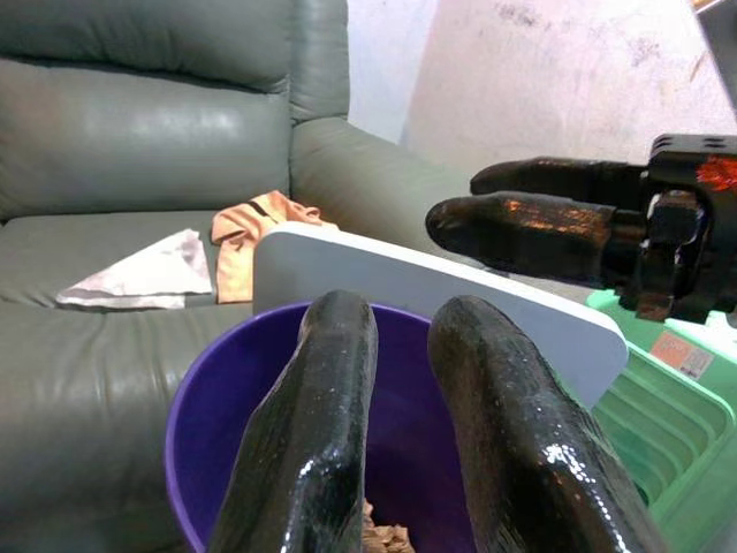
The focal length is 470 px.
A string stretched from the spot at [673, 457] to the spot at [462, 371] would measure 699 millimeters.
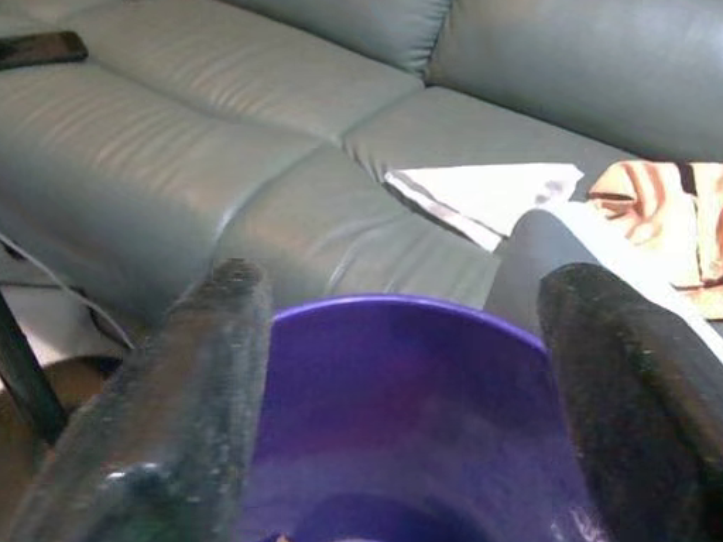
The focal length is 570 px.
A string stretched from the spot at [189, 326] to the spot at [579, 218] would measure 304 millimeters.
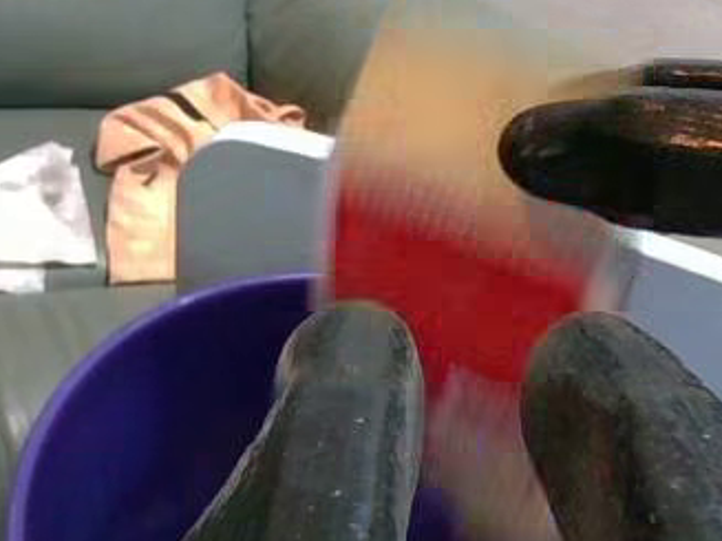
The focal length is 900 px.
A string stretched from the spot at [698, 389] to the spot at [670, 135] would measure 110 millimeters.
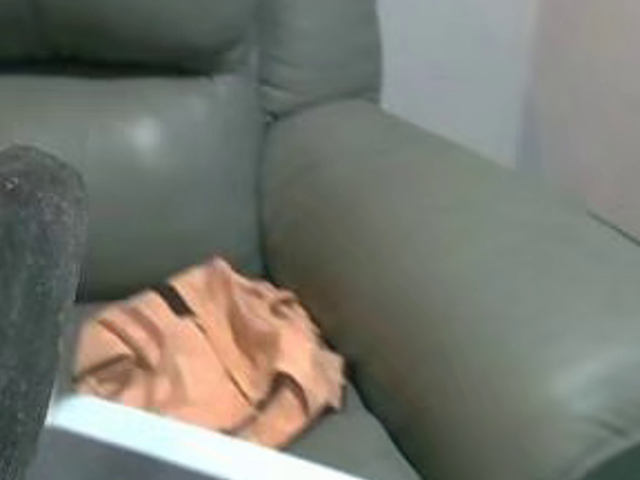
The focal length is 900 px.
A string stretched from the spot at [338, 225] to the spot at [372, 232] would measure 40 millimeters.
